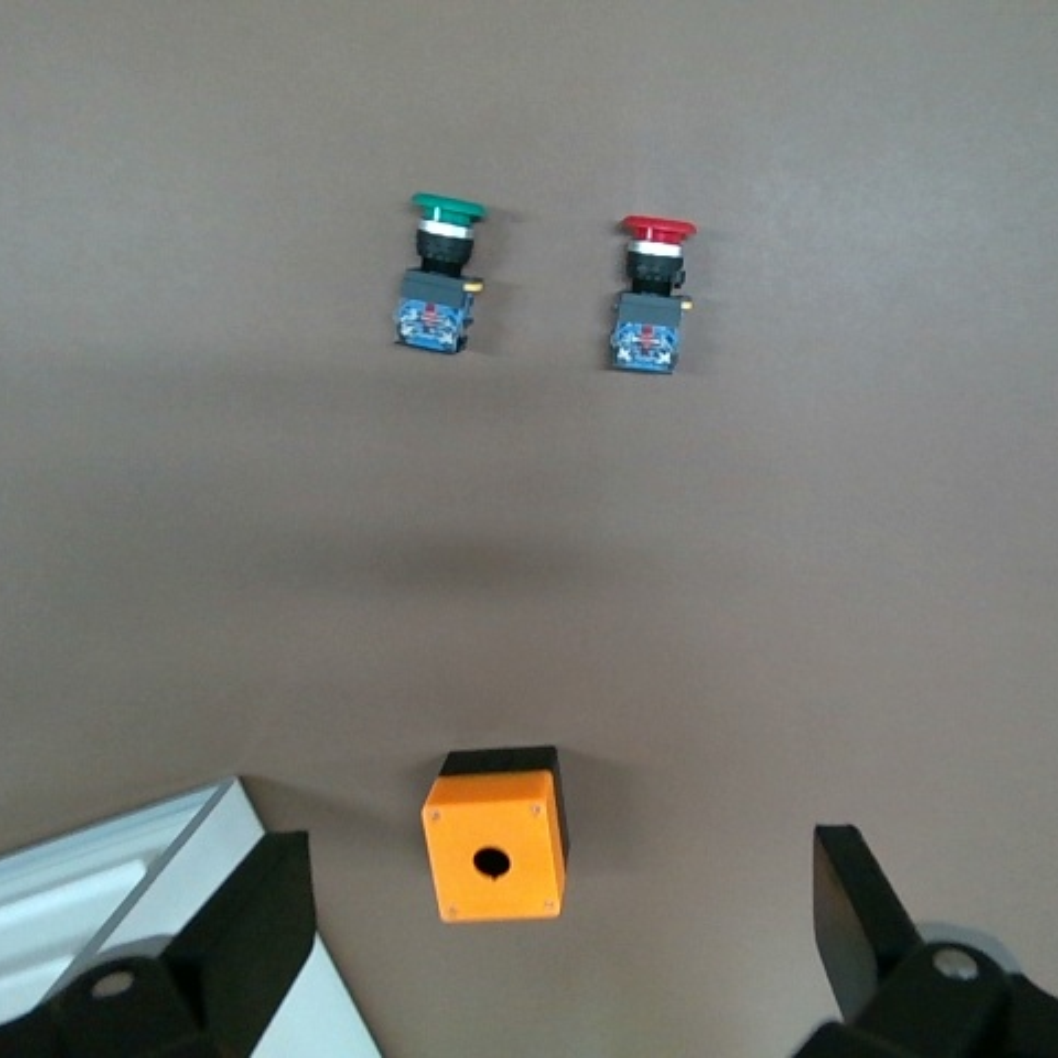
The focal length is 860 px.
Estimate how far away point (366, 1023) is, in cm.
60.6
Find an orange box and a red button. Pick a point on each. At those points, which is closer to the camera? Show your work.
Orange box: at (497, 834), depth: about 48.8 cm
Red button: at (651, 298), depth: about 43.9 cm
Compare the depths: 43.9 < 48.8
Closer: red button
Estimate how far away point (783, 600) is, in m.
0.508
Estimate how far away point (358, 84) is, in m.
0.442
